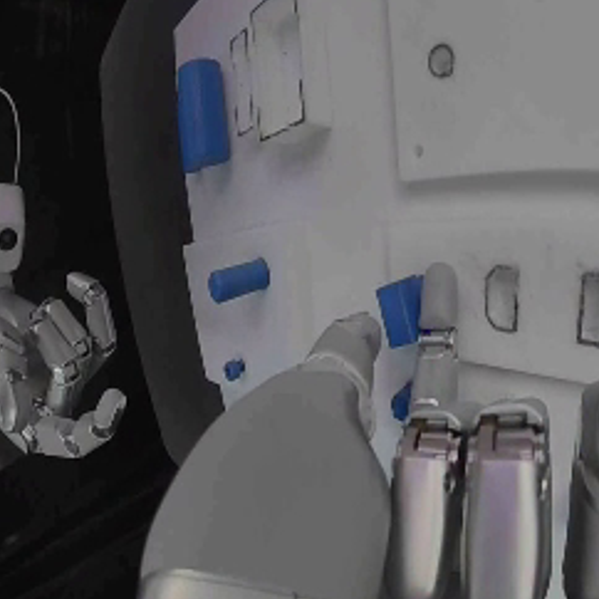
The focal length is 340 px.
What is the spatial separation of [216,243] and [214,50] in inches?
4.72

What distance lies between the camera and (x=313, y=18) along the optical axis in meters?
0.160

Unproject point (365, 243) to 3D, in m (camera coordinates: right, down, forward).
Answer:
(0.033, -0.023, 0.172)

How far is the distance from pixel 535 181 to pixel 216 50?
232 mm

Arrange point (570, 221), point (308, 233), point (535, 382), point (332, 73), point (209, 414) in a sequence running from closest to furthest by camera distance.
1. point (570, 221)
2. point (535, 382)
3. point (332, 73)
4. point (308, 233)
5. point (209, 414)

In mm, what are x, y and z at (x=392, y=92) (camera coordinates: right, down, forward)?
(39, -79, 146)

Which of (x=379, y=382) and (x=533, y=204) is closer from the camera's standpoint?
(x=533, y=204)

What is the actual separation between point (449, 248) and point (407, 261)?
0.021 m

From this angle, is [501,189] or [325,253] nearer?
[501,189]

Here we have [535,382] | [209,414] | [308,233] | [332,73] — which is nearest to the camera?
[535,382]

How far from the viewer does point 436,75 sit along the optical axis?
0.401 feet

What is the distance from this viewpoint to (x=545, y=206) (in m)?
0.105

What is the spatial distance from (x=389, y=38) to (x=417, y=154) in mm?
51

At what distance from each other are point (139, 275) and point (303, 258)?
342 millimetres

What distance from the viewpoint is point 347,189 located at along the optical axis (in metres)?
0.174

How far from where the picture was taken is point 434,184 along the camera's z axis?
139mm

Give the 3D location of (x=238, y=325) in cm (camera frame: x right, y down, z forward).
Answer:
(-4.5, 1.5, 25.3)

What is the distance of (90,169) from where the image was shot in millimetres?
876

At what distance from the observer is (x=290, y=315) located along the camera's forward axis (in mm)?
208

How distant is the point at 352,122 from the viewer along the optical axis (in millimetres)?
165

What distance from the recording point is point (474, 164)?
11.7 cm

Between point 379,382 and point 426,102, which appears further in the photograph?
point 379,382

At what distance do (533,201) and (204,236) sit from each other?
0.249 metres
